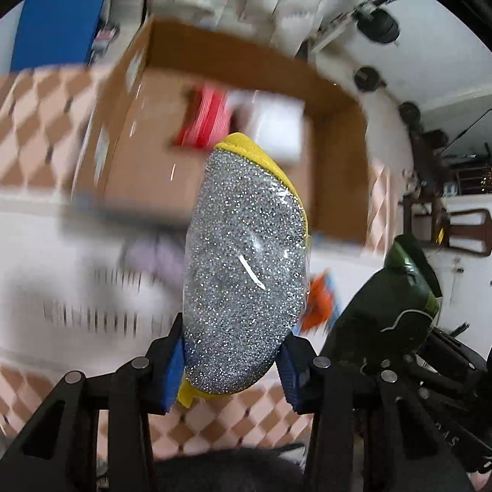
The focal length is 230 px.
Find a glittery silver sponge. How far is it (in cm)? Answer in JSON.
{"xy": [245, 289], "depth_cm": 8.8}
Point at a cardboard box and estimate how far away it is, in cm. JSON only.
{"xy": [131, 168], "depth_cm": 20.4}
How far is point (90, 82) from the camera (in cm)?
17.5
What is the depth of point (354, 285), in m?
0.320
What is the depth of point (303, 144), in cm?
27.1
